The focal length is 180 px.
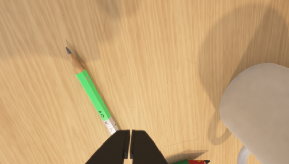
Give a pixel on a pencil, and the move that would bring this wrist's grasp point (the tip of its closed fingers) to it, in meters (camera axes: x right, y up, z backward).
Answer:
(92, 93), offset (-0.036, 0.021, -0.044)

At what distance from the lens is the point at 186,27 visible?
0.16 meters

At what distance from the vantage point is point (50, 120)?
171mm

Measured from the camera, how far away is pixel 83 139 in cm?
18.5

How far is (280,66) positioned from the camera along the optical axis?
0.18m

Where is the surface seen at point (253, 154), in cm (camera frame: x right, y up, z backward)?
(9.7, -6.4, -16.4)

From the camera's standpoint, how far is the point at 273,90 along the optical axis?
14.9 cm

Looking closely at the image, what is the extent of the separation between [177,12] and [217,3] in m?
0.04

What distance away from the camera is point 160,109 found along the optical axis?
18.7cm

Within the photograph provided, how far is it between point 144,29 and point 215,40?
0.07 metres

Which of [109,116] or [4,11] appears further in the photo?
[109,116]

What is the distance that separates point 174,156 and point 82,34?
0.17 metres

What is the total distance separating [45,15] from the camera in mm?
137

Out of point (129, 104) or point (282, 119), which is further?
point (129, 104)

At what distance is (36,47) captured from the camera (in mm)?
145

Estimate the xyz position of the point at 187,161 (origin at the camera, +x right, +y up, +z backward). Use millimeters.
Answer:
(49, -91, -211)

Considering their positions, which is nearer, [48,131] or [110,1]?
[110,1]

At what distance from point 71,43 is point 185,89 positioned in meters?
0.11
